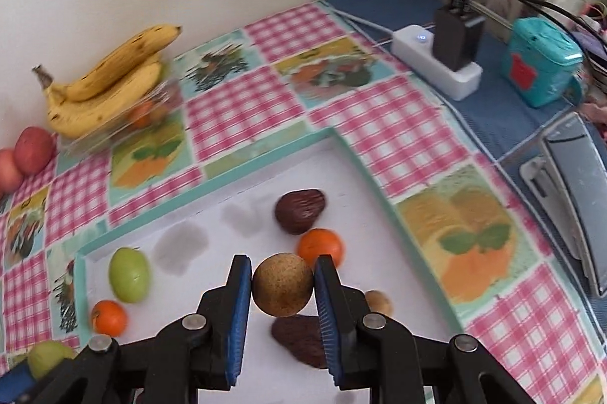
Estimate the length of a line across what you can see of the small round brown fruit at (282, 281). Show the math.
Physical span: about 2.6 cm
Edges: (282, 253), (282, 317)
Span in the image = 317 - 253 = 64 px
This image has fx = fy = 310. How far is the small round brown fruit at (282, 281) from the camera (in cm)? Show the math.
Distance = focal length * physical span / span in the image = 310 * 2.6 / 64 = 12.6 cm
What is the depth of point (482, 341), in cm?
17.4
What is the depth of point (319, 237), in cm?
21.8
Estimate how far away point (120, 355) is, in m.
0.07
